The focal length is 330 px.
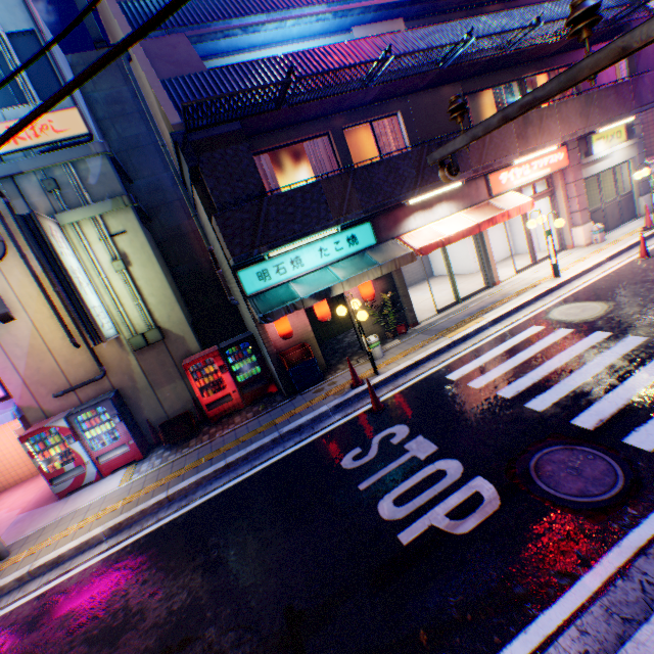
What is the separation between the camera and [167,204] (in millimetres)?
12188

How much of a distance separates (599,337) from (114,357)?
504 inches

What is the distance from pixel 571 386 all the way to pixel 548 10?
13.7 m

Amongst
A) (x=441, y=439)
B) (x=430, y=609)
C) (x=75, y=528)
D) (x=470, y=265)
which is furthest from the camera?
(x=470, y=265)

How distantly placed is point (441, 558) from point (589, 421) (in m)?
3.29

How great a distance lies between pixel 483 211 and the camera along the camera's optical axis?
449 inches

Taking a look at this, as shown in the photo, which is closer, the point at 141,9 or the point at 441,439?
the point at 441,439

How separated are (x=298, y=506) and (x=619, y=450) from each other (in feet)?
16.3

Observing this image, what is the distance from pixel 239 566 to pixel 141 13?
1355cm

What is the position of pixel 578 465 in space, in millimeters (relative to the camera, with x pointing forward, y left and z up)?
(4562, -3515, -1932)

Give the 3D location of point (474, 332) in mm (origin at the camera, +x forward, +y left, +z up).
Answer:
(9758, -4406, -168)

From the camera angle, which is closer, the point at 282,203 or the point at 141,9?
the point at 282,203

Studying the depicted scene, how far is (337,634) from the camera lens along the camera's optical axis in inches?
145

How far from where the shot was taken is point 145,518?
7094 millimetres

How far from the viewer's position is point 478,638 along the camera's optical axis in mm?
3213

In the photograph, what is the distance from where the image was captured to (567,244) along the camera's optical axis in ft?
45.3

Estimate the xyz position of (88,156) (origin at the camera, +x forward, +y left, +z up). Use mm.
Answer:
(8883, 6482, 4622)

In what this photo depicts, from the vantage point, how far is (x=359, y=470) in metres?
6.09

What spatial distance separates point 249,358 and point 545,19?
15.1m

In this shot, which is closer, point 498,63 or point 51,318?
point 51,318

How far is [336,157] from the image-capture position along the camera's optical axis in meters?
10.1

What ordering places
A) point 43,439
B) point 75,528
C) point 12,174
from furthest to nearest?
point 43,439 → point 12,174 → point 75,528

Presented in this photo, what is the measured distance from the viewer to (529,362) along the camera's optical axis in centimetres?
741
